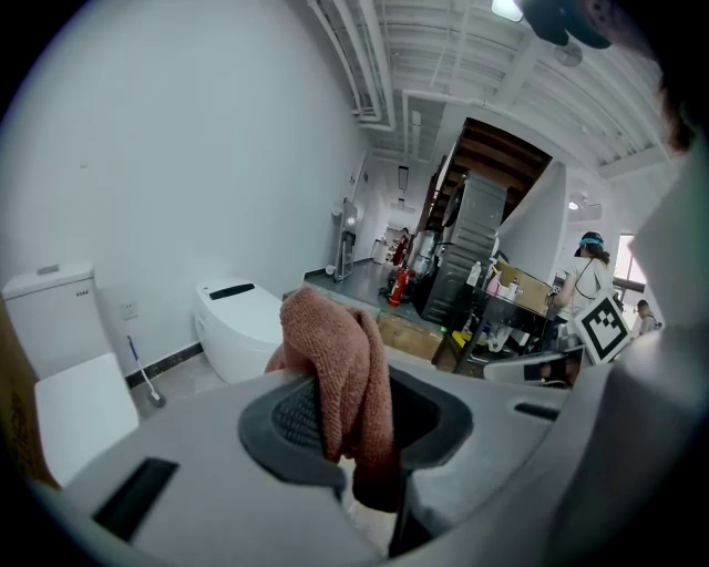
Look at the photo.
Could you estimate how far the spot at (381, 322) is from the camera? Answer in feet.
5.3
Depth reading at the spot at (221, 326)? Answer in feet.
2.1
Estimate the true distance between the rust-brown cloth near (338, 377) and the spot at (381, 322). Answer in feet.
5.3
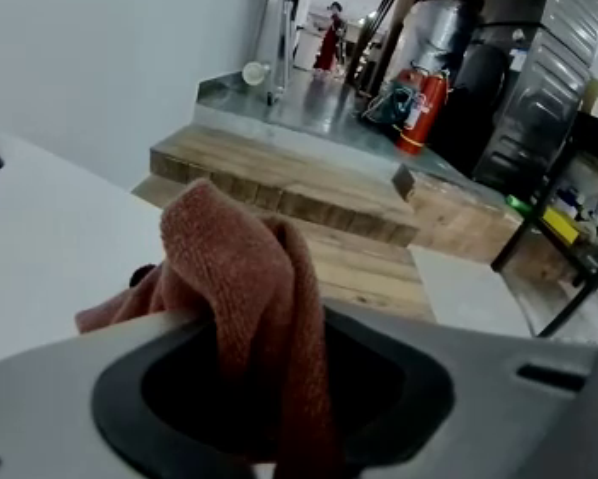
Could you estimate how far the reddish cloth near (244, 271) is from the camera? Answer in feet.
0.3
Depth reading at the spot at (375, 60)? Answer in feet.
8.1
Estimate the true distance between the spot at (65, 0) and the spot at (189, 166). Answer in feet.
2.0
